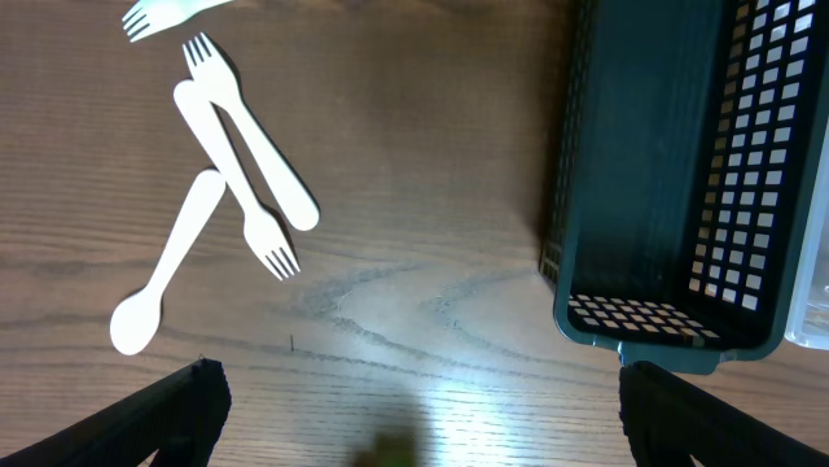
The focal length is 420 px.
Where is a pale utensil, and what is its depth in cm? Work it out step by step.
Position in the image: (136, 317)
Edge pixels: (118, 349), (221, 177)
Size in the image = √((221 - 118)² + (349 - 177)²) = 200 px
True size ≈ 15.9 cm
Distance from the camera = focal length · true size / size in the image = 420 · 15.9 / 200 = 33.4 cm
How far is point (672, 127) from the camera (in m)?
0.30
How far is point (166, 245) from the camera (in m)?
0.32
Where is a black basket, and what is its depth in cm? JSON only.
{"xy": [697, 92], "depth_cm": 30.0}
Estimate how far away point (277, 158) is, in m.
0.31
